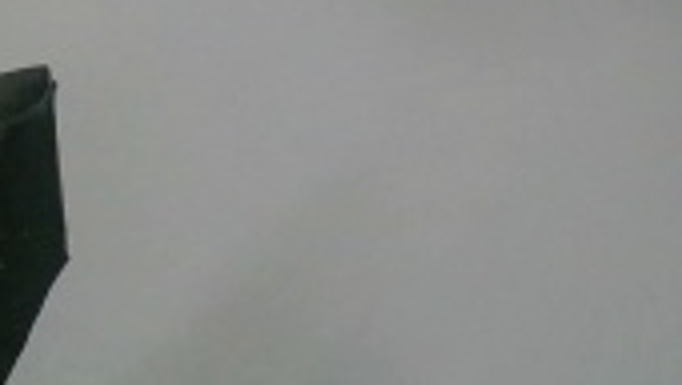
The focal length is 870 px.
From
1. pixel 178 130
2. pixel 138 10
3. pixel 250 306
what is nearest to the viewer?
pixel 250 306

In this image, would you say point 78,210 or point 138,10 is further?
point 138,10

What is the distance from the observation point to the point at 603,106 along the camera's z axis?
0.245 meters

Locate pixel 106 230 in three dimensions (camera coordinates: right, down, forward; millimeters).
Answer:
(-53, 8, 196)

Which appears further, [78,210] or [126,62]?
[126,62]

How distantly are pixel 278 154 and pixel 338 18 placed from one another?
53 mm

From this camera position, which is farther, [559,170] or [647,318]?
[559,170]

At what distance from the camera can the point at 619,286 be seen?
0.695 feet

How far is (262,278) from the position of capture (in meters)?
0.196

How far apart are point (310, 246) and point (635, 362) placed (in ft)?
0.253

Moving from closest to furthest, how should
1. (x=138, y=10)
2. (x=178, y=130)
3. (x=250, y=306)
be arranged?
(x=250, y=306) → (x=178, y=130) → (x=138, y=10)

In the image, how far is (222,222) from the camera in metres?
0.202

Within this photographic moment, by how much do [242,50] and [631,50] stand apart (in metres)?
0.117

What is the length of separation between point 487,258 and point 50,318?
0.099 meters

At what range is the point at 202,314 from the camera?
188 millimetres

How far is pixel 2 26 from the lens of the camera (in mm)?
224

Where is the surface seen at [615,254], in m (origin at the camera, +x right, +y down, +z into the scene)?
(0.067, 0.015, 0.217)

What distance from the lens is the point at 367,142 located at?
224mm

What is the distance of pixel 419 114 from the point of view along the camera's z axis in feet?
0.761

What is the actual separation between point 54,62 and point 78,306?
0.070 m

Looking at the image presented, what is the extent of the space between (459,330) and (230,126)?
7.5 centimetres

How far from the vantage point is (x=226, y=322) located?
0.188 m

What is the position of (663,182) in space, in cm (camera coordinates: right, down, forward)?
(8.5, -0.3, 23.3)
